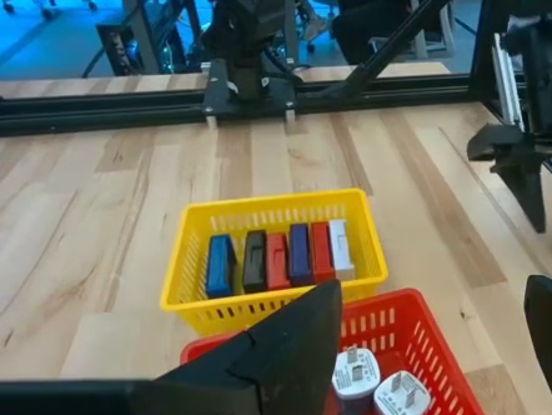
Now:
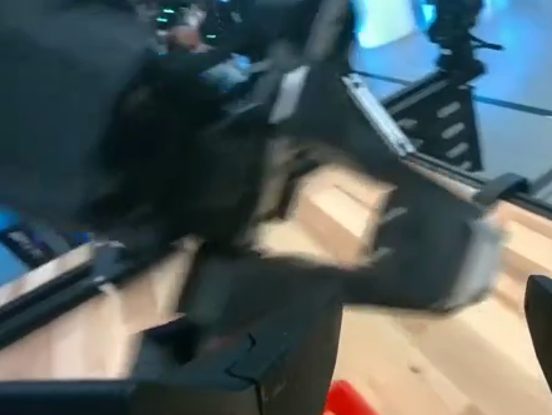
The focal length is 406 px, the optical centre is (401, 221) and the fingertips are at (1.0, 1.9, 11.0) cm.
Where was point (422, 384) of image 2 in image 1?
[465, 328]
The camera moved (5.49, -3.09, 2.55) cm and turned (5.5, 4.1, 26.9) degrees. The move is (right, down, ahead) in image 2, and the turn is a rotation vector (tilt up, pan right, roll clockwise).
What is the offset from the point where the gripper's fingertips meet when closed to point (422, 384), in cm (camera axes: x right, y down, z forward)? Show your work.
Match in image 1: (465, 328)
Lens distortion: small
Without the rotation = (465, 328) rotated by (-5.5, -4.1, -26.9) degrees = (489, 333)
Disparity in x = 489 - 422 = 67 px
Pixels from centre = 489 - 401 = 88 px
Depth = (focal length × move right - pixels from centre × move ahead) / disparity = (406 × 5.49 - 88 × 2.55) / 67 = (2228.94 - 224.4) / 67 = 2004.54 / 67 = 29.9 cm
Right of the camera = (x - centre x) × depth / focal length = (422 - 401) × 29.9 / 406 = 1.5 cm
Down from the camera = (y - centre y) × depth / focal length = (384 - 221) × 29.9 / 406 = 12.0 cm
From the fingertips = (right, down, depth) - fingertips = (1.5, 12.0, 29.9) - (1.0, 1.9, 11.0) = (0.5, 10.1, 18.9) cm
Would closing now pinch that exact spot? no
